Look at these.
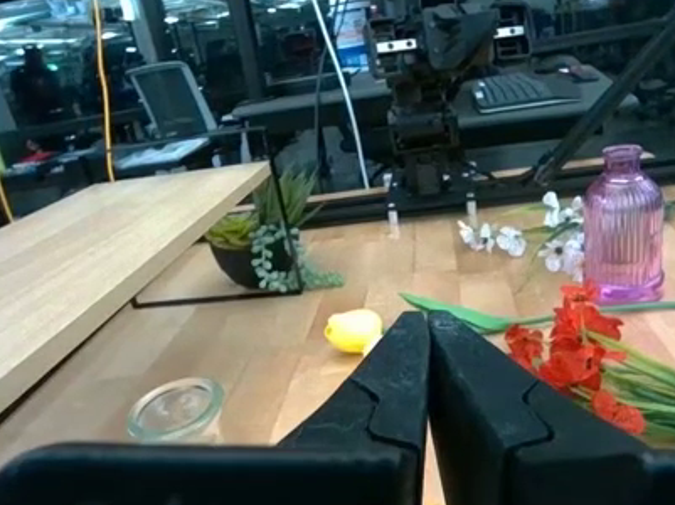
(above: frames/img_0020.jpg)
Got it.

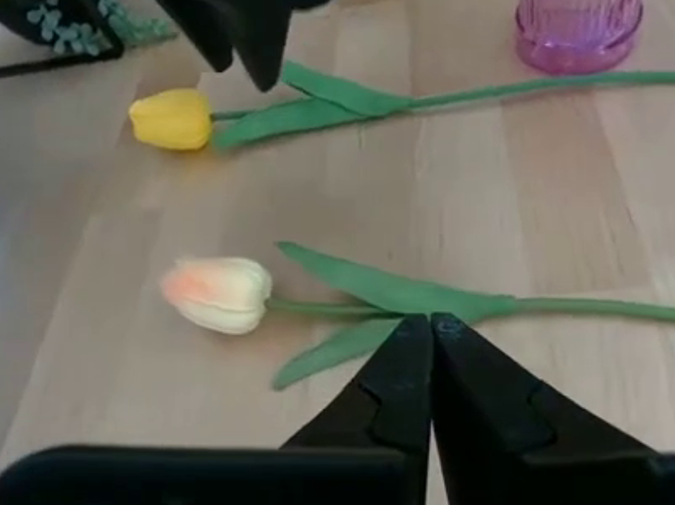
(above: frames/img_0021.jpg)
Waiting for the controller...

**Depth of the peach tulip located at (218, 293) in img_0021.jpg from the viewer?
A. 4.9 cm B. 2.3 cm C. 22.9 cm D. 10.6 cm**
C

